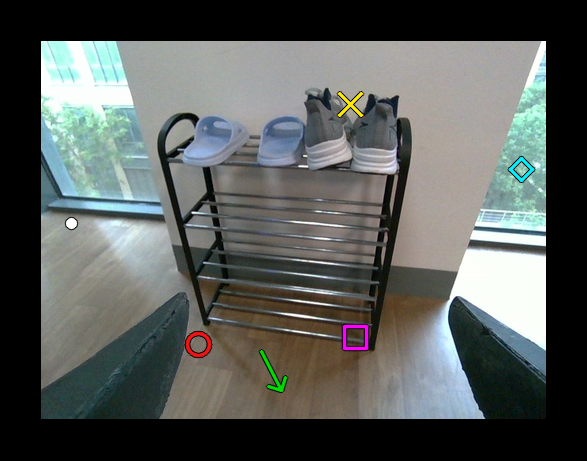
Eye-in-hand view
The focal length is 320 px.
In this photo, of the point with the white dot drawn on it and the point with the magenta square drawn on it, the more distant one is the point with the white dot drawn on it.
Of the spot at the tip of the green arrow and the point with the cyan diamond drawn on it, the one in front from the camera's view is the spot at the tip of the green arrow.
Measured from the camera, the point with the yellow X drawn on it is 719 mm away.
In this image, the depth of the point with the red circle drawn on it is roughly 897 mm.
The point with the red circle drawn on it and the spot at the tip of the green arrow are 276 mm apart.
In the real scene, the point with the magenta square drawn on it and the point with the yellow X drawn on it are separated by 623 mm, point to point.
